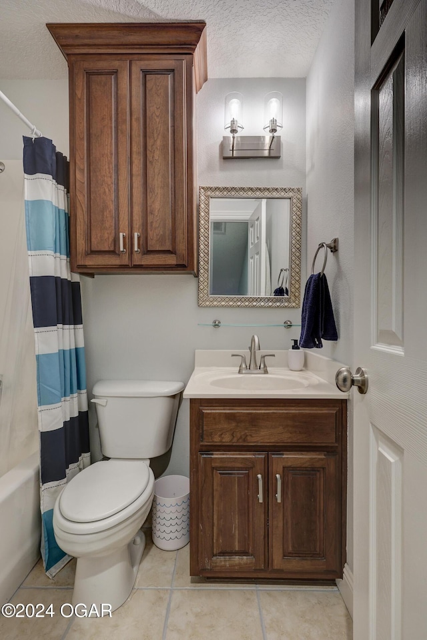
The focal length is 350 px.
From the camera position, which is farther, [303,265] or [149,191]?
[303,265]

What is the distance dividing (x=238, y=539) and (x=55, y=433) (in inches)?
35.6

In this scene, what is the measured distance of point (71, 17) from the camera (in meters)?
1.53

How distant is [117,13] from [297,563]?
244 centimetres

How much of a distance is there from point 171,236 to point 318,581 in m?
1.66

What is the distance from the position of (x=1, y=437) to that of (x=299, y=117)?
2.34 metres

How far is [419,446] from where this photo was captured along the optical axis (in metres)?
0.57

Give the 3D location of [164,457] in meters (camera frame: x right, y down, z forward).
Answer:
(-0.28, 0.79, 1.98)

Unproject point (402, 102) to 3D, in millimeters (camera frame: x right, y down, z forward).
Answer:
(351, -404, 641)

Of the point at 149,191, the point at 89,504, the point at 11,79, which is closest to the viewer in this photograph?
the point at 89,504

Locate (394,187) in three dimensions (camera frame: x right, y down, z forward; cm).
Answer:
(36, -26, 68)

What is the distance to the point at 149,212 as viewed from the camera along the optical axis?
1651mm

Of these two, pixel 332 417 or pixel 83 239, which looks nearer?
pixel 332 417

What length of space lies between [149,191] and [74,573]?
1.78m

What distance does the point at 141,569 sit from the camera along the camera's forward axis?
5.13 feet

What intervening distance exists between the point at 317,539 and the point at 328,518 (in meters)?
0.10

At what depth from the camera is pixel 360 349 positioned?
0.85m

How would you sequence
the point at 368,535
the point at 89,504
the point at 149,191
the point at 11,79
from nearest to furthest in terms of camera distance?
the point at 368,535 < the point at 89,504 < the point at 149,191 < the point at 11,79

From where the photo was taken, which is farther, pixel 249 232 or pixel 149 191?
pixel 249 232

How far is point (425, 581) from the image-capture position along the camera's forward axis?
54 cm

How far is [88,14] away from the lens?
4.96 feet

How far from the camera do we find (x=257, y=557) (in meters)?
1.41

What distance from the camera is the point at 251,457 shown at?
1.41 meters
